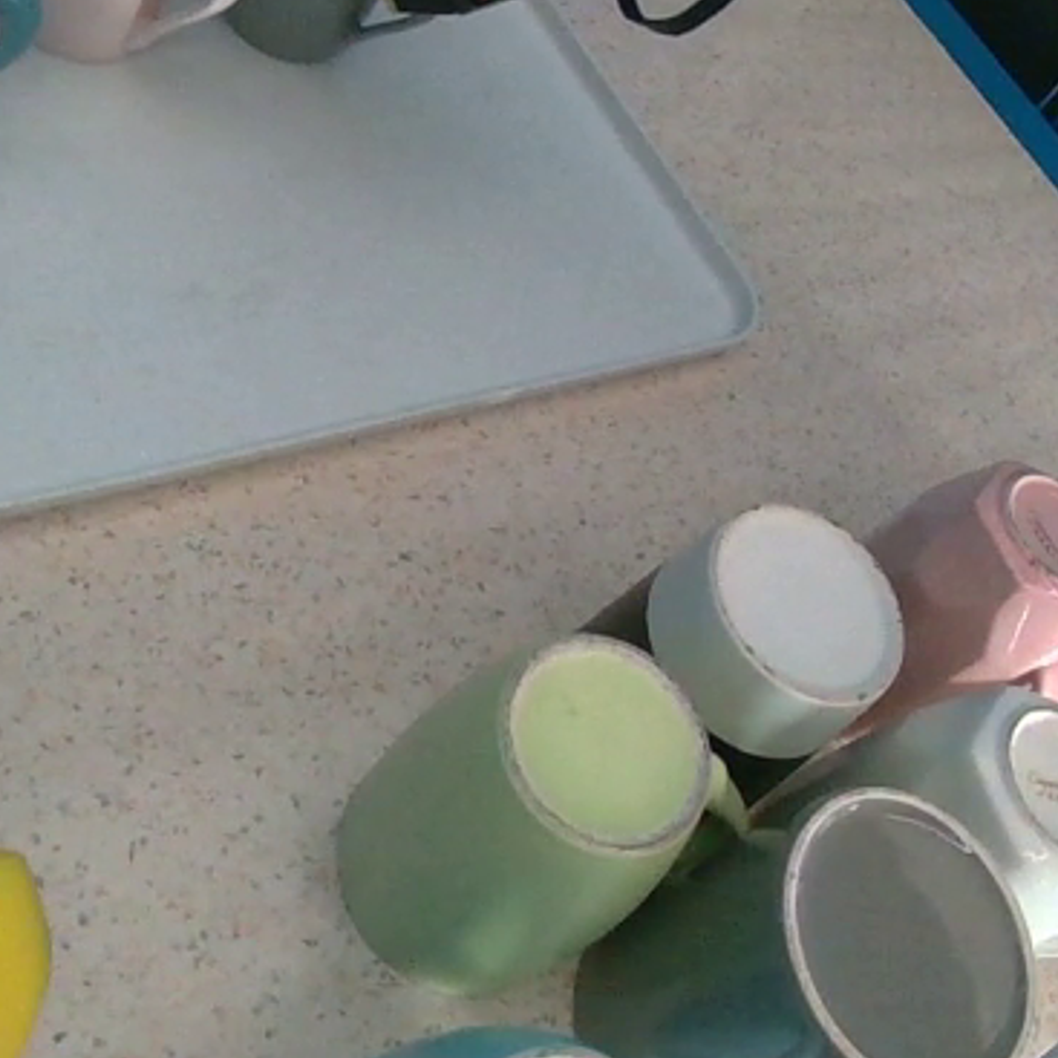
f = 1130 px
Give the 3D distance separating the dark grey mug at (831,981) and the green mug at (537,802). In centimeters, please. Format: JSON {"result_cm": 7.8}
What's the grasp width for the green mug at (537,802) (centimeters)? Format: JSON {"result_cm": 7.1}
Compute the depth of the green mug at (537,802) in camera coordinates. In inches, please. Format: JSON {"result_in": 10.2}
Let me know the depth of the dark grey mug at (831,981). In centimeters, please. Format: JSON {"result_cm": 25.4}
